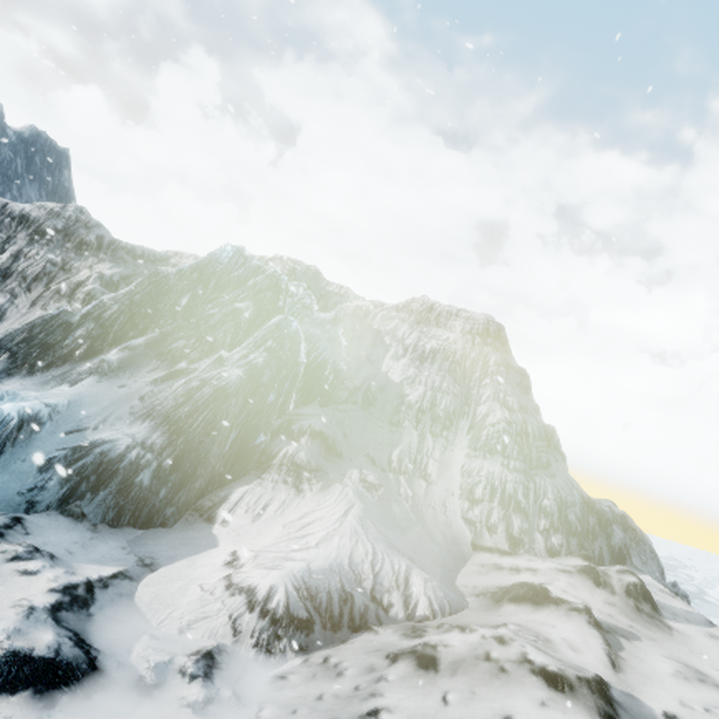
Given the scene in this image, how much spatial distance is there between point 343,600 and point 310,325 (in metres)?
7.57

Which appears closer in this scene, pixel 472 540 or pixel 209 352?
pixel 472 540

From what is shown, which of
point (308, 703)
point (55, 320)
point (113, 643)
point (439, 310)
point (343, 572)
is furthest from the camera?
point (439, 310)

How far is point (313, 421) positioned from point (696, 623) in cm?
751

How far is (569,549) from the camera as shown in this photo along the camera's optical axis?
33.2 feet

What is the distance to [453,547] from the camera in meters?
9.41

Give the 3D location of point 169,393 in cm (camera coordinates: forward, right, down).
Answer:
(1015, -335, 61)

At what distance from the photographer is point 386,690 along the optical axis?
17.0ft

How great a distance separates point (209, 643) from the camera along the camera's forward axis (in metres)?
5.95

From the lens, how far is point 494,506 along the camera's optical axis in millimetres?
10228

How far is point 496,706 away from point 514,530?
5487 mm

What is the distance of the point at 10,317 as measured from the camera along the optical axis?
1408 centimetres

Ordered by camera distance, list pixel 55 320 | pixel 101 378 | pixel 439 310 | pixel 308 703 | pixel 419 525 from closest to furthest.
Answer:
pixel 308 703, pixel 419 525, pixel 101 378, pixel 55 320, pixel 439 310

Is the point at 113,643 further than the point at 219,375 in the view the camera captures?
No

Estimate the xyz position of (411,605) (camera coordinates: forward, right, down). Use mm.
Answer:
(7211, 744, 3308)

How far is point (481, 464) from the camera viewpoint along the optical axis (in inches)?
430

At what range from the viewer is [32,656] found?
4877 mm

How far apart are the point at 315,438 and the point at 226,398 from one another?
1.76 meters

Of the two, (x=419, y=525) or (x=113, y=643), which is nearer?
(x=113, y=643)

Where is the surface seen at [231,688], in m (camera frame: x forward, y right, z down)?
(5.41, -1.19, 3.16)

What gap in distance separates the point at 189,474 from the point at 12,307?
842cm

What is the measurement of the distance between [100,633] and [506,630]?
4.19m

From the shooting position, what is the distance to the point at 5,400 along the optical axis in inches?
349
